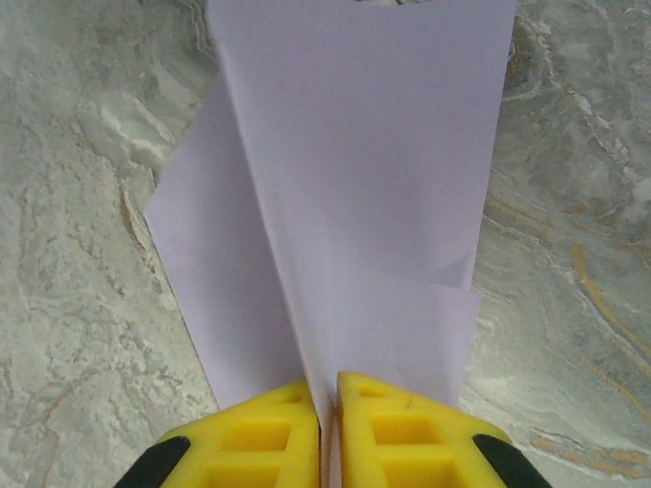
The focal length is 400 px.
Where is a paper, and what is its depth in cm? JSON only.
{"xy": [317, 203], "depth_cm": 11.7}
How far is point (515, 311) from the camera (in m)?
0.100
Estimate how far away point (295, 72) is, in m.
0.138
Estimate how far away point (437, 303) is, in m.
0.101
